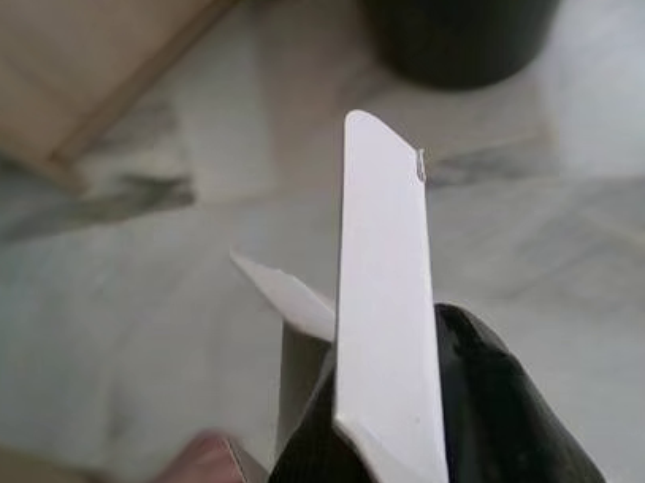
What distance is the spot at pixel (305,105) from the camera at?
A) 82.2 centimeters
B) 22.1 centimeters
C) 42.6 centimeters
A
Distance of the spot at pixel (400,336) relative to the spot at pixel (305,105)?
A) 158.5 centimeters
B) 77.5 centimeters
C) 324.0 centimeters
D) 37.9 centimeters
B
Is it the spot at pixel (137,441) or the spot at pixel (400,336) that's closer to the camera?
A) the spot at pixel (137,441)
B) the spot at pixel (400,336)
B
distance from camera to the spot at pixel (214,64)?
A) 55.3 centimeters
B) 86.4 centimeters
B
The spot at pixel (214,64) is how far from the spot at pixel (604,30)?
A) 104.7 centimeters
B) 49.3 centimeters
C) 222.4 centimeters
B
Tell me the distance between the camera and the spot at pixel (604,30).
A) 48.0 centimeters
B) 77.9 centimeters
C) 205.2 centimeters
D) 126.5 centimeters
B
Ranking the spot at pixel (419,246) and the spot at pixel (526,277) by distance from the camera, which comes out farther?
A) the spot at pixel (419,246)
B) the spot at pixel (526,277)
B
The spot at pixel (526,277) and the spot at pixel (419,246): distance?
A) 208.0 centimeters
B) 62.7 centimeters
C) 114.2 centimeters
B
